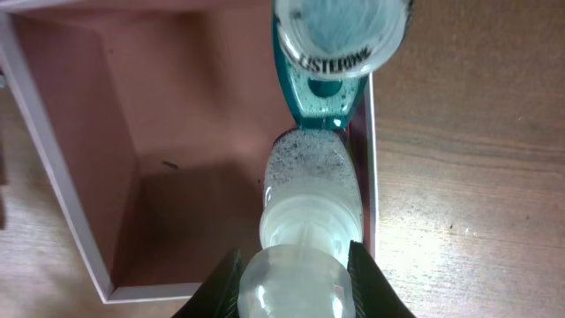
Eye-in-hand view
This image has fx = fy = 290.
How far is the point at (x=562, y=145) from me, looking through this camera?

about 24.8 cm

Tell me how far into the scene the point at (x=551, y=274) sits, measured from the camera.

about 29.0 cm

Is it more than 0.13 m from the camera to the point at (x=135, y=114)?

yes

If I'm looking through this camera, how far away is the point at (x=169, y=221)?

about 28.3 cm

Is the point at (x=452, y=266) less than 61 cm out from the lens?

yes

